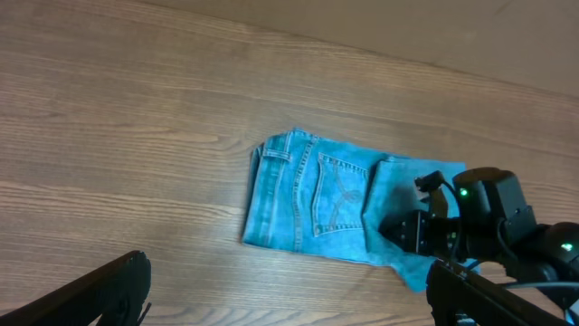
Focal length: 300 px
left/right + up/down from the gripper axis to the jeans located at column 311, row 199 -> It's 37mm right and 216mm down in the gripper's frame.
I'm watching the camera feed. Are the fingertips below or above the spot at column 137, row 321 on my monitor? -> In the shot, the fingertips are above the spot at column 137, row 321.
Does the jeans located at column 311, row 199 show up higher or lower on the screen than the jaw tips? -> In the frame, the jeans located at column 311, row 199 appears higher than the jaw tips.
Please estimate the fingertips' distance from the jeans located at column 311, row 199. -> About 433mm straight-line.
